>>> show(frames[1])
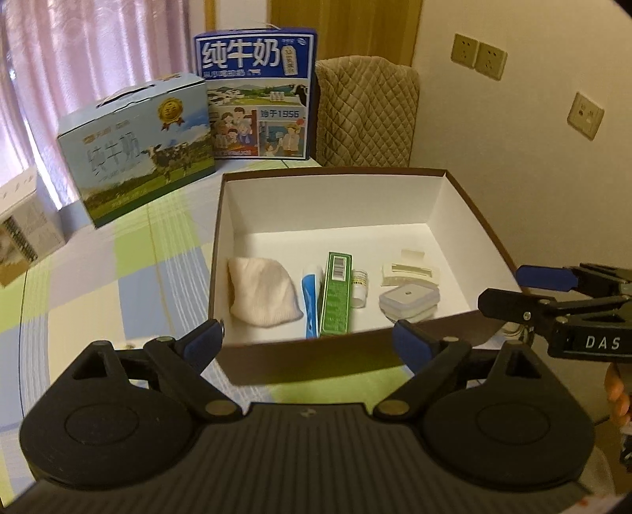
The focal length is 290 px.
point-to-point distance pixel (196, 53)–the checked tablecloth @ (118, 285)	43.1 cm.
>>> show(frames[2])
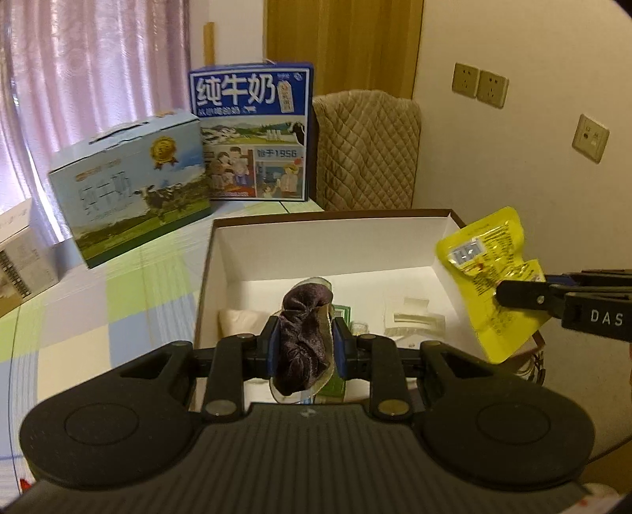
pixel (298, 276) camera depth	44.9 cm.
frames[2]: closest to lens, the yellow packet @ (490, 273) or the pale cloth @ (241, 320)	The yellow packet.
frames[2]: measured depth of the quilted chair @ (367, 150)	75.9 cm.
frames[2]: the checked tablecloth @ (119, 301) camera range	39.4 cm.
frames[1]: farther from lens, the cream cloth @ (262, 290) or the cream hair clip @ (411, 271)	The cream hair clip.
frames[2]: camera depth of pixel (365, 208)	86.8 cm.
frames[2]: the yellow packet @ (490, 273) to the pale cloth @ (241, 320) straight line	25.7 cm.
